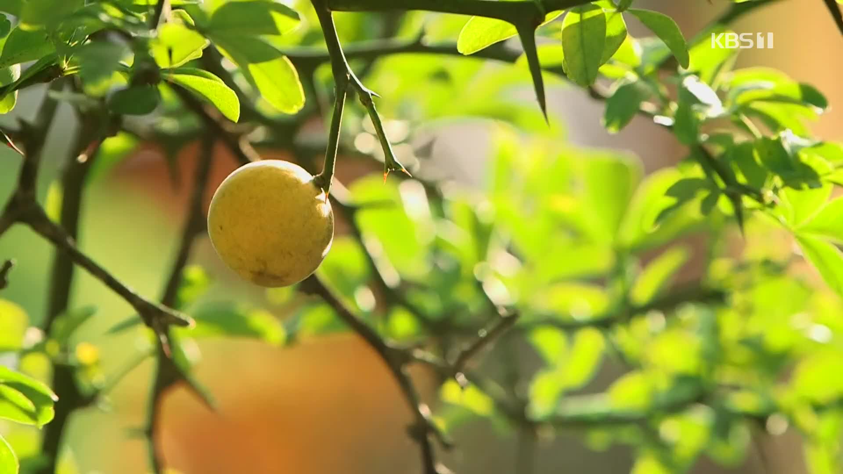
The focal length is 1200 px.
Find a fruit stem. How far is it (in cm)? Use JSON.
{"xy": [332, 140], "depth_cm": 34.5}
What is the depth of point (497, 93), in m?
0.61
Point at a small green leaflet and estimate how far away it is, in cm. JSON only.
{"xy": [489, 32], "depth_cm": 36.9}
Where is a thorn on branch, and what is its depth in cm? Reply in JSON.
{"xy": [480, 344], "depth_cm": 45.4}
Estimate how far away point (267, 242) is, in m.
0.35
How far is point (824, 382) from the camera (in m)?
0.65
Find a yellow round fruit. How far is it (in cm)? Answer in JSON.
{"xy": [271, 222], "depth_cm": 35.4}
